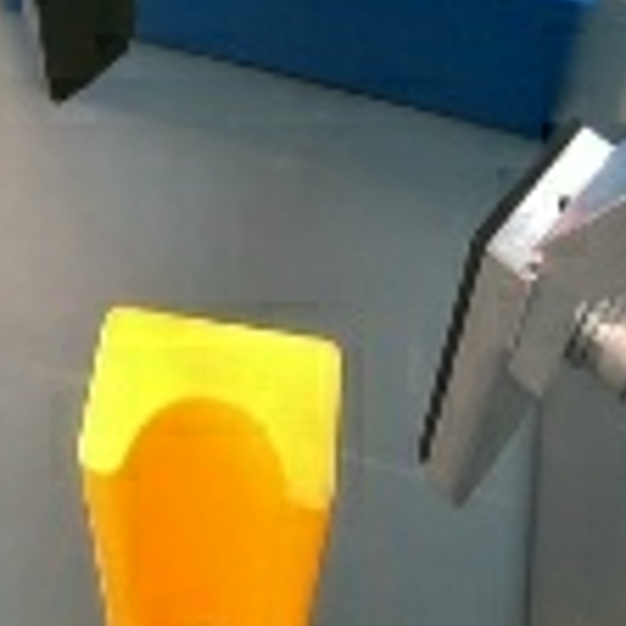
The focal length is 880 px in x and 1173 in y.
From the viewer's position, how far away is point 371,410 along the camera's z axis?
291mm

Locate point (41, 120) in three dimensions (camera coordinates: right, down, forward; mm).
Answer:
(-107, -57, 337)

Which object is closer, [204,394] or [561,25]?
[204,394]

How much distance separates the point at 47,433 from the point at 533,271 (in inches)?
7.75

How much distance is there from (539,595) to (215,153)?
0.17 m

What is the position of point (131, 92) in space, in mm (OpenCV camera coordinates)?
(-73, -66, 349)

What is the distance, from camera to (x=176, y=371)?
169 millimetres

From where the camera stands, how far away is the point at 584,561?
0.25 meters

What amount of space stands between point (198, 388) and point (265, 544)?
0.120ft

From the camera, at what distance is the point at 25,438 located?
10.69 inches

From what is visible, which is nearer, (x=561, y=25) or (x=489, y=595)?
(x=489, y=595)

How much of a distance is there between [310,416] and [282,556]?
0.078 ft

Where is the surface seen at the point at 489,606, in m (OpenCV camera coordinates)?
(0.052, 0.066, 0.263)

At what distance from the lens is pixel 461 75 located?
0.34 m

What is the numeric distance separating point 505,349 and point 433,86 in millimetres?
237

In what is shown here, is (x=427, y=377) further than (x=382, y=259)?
No

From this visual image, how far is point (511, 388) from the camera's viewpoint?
131 mm

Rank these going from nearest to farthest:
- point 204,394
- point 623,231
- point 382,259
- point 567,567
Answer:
1. point 623,231
2. point 204,394
3. point 567,567
4. point 382,259

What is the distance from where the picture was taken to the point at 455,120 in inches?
14.08

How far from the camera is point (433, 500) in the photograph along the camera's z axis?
0.28m

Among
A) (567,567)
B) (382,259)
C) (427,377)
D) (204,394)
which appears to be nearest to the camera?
(204,394)

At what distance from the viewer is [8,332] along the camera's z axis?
11.40 inches

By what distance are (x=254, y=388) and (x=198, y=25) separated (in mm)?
211
